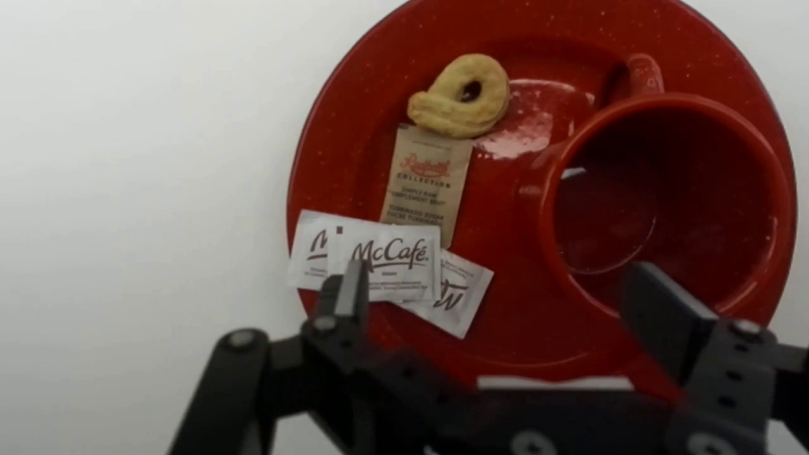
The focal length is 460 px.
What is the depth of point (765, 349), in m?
0.105
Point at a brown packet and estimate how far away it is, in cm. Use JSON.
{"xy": [429, 183], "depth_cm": 26.1}
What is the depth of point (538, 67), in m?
0.255
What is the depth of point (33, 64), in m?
0.276
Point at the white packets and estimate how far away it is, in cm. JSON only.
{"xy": [395, 262], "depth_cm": 25.7}
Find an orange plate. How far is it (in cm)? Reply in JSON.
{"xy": [341, 146], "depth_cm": 25.1}
